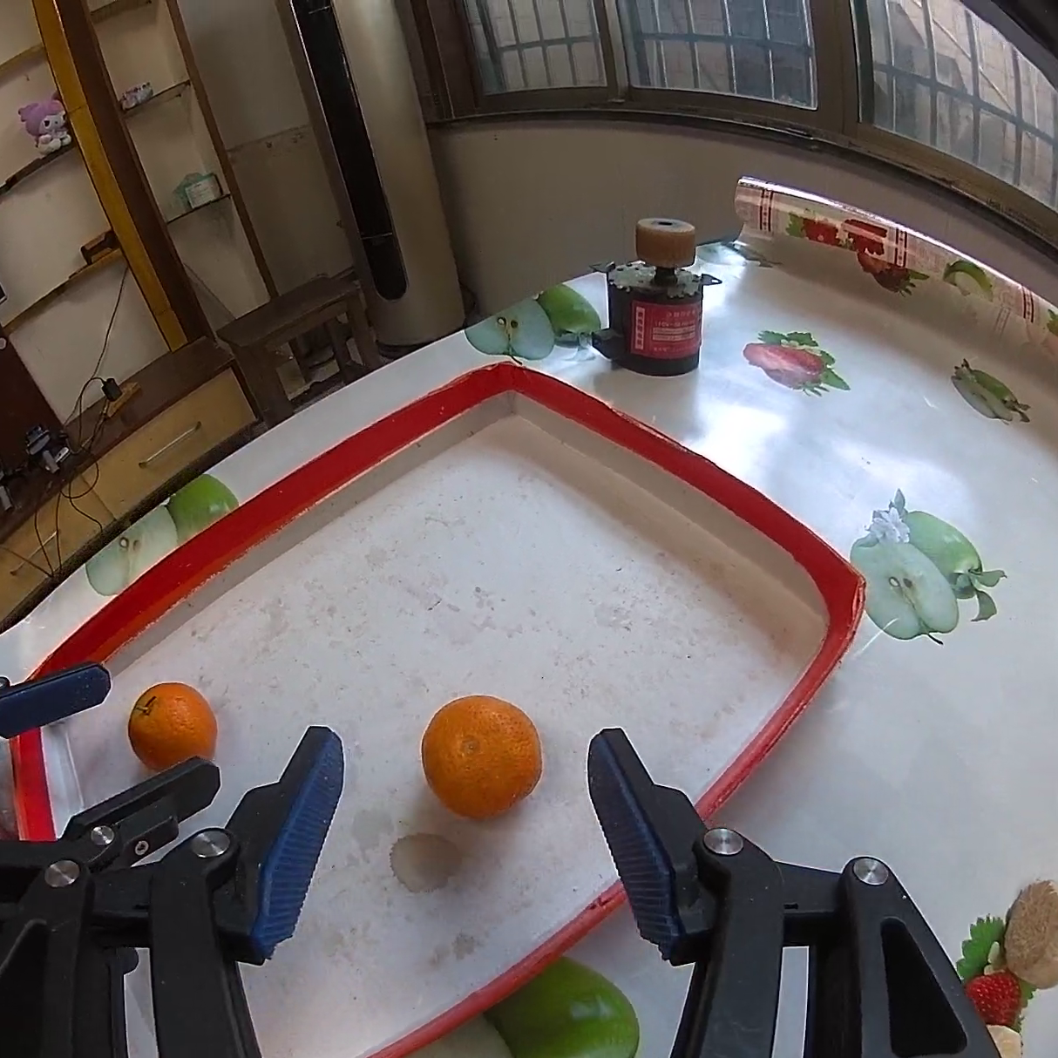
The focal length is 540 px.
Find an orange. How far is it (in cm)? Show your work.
Location: (479, 749)
Edges: (430, 787), (530, 720)
Span in the image = √((530 - 430)² + (787 - 720)²) = 120 px
True span ≈ 3.4 cm
Distance = focal length · true span / span in the image = 540 · 3.4 / 120 = 15.3 cm
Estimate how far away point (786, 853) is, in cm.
13.1
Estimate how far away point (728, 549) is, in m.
0.198
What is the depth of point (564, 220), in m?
1.370
